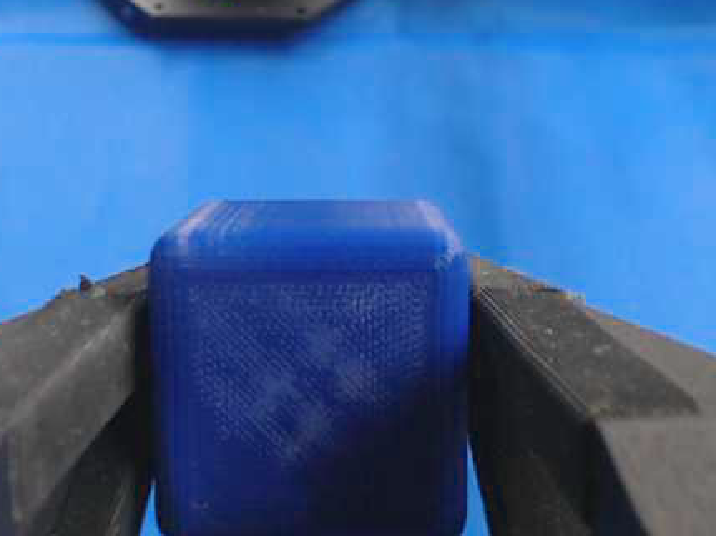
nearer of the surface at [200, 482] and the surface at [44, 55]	the surface at [200, 482]
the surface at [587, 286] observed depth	49.3 centimeters
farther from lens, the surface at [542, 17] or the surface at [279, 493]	the surface at [542, 17]
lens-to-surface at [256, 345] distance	12.9 centimeters
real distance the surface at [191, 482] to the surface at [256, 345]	1.9 centimeters
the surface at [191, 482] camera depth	13.1 centimeters
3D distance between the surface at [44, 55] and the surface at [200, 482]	46.8 centimeters
